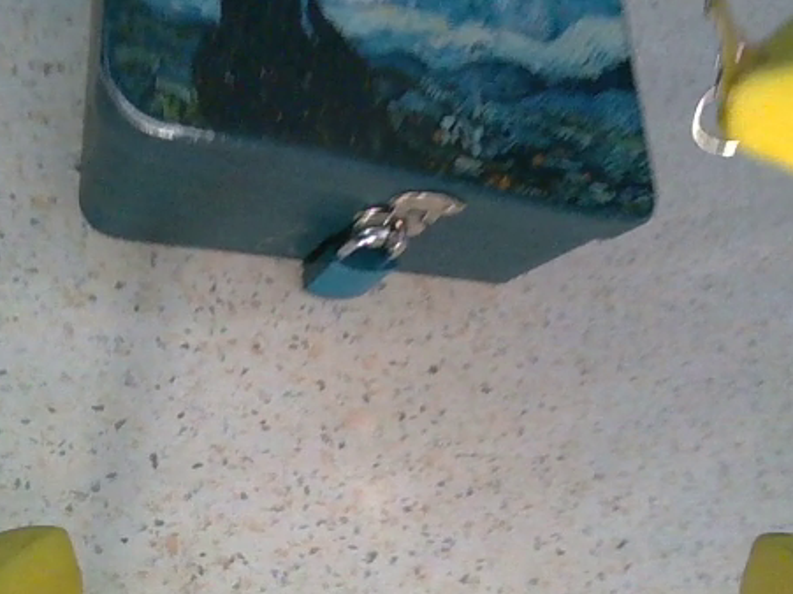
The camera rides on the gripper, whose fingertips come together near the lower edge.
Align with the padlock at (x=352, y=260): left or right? left
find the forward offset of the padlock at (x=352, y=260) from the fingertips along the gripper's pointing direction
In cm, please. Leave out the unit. 13.6
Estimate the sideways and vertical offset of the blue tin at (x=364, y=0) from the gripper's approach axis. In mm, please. 13 to the left, 65 up
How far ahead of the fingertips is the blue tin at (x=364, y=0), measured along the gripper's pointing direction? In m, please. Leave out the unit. 0.137
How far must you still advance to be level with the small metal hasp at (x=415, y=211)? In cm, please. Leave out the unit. 12.5
